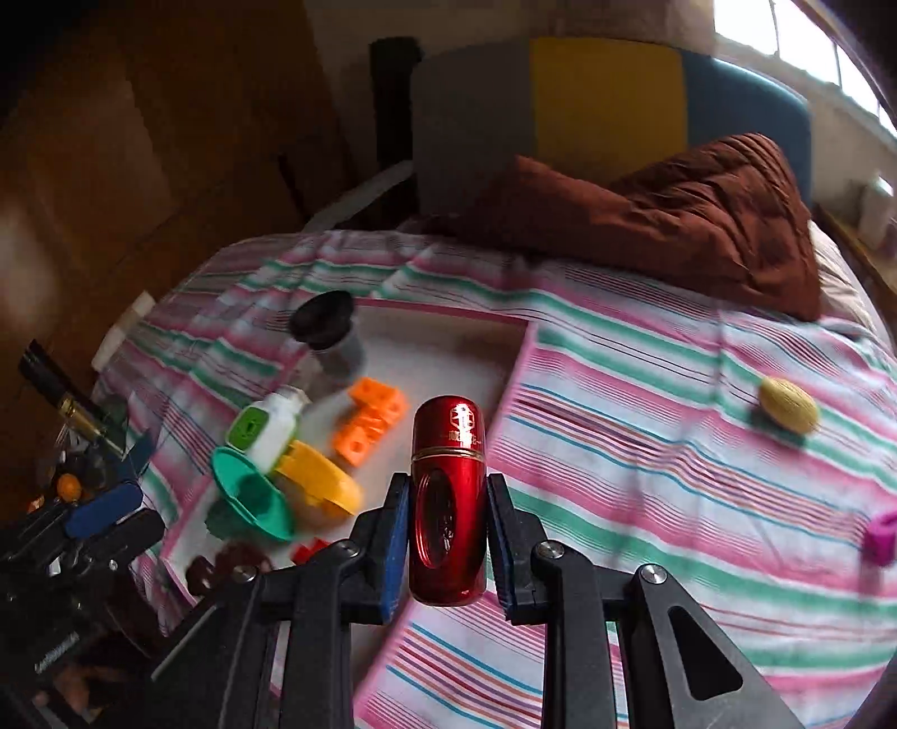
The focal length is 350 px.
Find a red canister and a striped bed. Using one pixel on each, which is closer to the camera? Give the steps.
Red canister: pixel (449, 494), depth ≈ 10.4 cm
Striped bed: pixel (645, 477), depth ≈ 19.1 cm
Depths: 10.4 < 19.1
Closer: red canister
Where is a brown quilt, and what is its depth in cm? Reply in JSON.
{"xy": [673, 219], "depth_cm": 26.5}
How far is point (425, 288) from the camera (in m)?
0.36
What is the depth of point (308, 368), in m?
0.29
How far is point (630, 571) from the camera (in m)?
0.16
